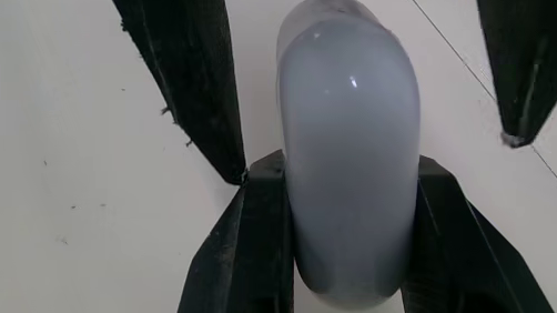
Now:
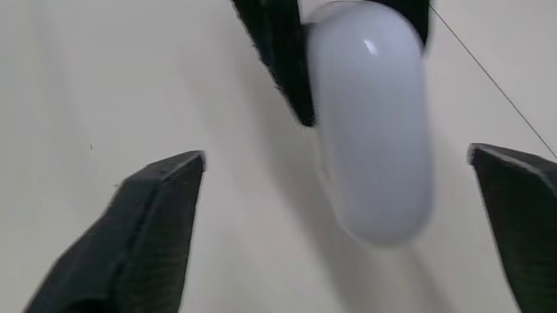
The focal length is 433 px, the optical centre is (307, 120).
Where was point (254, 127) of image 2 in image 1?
hidden
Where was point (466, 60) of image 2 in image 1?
[454, 60]
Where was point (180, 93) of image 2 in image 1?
[152, 99]
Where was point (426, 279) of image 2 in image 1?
hidden
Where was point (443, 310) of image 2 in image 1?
out of view
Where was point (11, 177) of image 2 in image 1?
out of view
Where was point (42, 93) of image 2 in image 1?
out of view
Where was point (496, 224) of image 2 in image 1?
on the gripper
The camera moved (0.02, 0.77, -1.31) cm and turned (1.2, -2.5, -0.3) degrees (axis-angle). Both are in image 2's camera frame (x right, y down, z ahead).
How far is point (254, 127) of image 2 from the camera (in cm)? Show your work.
In image 1: hidden, so can't triangulate
Estimated depth ≈ 21.2 cm
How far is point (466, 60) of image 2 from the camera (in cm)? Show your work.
In image 1: (454, 60)
Lens distortion: small
Corrected for the turn = (454, 60) rotated by (-1.2, 2.5, 0.3) degrees = (475, 69)
Parallax in x = 475 - 466 = 9 px, too small to triangulate
Estimated depth ≈ 27.8 cm
